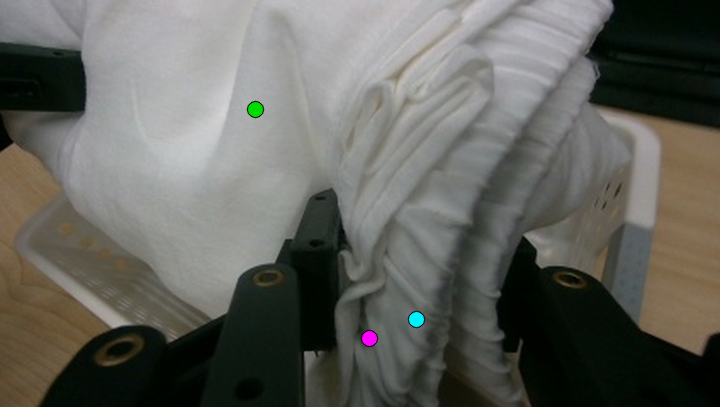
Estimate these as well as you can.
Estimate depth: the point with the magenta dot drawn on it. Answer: Its depth is about 76 mm.
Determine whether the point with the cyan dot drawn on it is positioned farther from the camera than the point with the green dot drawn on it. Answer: No
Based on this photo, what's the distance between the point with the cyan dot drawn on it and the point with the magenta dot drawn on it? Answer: 14 mm
